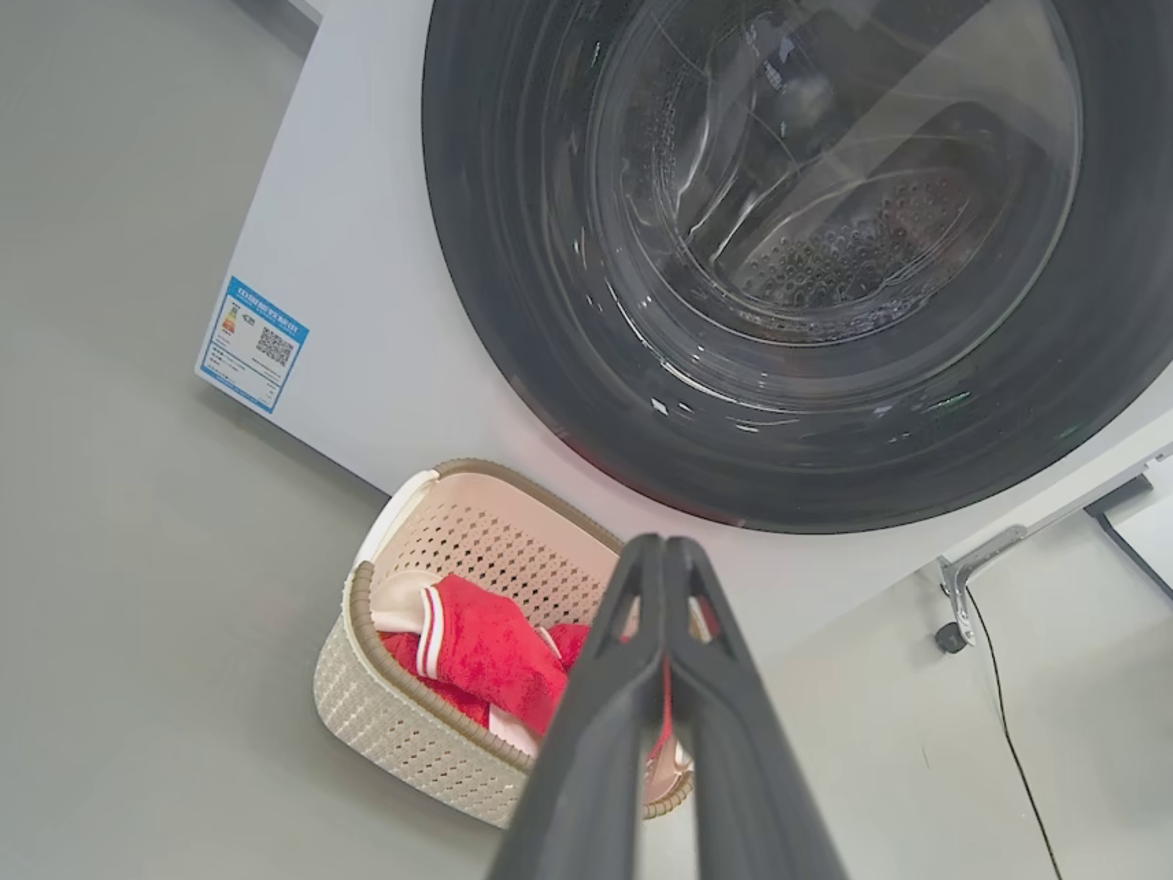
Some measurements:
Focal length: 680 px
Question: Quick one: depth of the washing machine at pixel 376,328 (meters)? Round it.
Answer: approximately 0.48 m

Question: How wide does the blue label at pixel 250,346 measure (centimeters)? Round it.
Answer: approximately 7 cm

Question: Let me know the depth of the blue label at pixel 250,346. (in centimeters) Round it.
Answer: approximately 50 cm

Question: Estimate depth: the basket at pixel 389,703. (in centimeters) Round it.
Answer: approximately 38 cm

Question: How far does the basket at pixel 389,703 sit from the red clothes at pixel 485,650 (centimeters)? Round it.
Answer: approximately 8 cm

